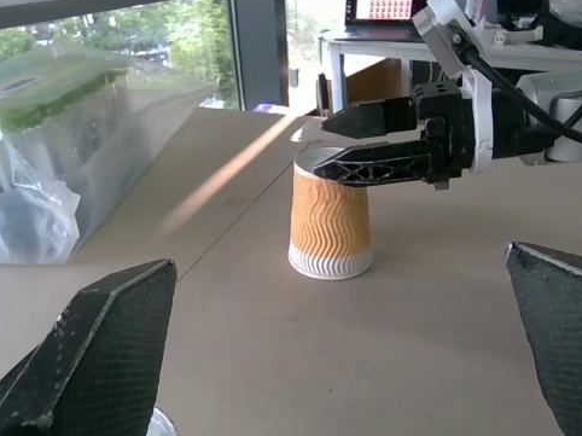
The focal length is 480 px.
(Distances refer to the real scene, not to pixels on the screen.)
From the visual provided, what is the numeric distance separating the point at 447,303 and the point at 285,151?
331mm

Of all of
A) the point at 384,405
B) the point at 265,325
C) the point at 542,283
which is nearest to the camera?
the point at 542,283

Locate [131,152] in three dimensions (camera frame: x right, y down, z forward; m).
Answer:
(-0.177, -0.072, 0.536)

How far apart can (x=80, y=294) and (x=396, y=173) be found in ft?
0.873

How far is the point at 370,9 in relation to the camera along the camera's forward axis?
1.504 m

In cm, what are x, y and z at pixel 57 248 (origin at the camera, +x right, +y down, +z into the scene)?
(-19.9, 2.6, 40.7)

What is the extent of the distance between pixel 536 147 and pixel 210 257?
0.260 m

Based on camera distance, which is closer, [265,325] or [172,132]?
[265,325]

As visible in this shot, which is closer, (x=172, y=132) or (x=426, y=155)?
(x=426, y=155)

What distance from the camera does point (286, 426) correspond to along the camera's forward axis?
0.833 feet

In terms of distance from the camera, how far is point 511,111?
0.956 ft

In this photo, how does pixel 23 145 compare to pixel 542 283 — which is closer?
pixel 542 283

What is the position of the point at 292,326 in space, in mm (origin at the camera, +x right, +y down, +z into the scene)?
(1, 75, 325)

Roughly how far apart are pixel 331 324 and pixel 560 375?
0.250m

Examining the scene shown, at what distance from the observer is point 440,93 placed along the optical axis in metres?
0.298

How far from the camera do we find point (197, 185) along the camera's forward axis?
538 mm

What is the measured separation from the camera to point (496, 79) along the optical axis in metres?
0.264

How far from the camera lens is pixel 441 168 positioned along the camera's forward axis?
12.14 inches

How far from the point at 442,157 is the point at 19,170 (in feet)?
1.053

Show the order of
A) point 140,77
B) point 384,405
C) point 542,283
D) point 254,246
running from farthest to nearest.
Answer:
point 140,77 > point 254,246 > point 384,405 > point 542,283

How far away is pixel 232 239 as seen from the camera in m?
0.434

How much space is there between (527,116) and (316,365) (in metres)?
0.200

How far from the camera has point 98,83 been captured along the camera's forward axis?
48.0 centimetres
